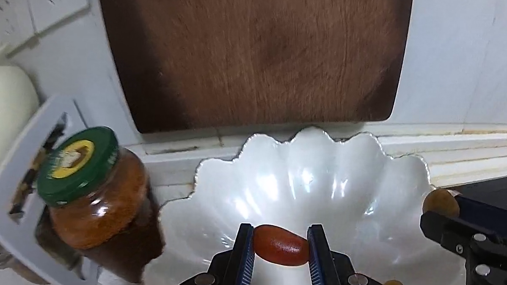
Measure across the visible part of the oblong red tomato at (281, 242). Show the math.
Real size ≈ 1.6 cm
Endpoints: (276, 263), (285, 229)
Apparent size = √((285 - 276)² + (263 - 229)²) = 35 px
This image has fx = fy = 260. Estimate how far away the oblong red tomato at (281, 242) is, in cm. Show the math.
Depth = focal length × real size / apparent size = 260 × 1.6 / 35 = 11.9 cm
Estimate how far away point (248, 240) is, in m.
0.10
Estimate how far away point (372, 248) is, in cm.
24.3
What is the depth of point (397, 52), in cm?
20.0
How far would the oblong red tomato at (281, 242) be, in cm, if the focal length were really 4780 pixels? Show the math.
Depth = focal length × real size / apparent size = 4780 × 1.6 / 35 = 218.5 cm
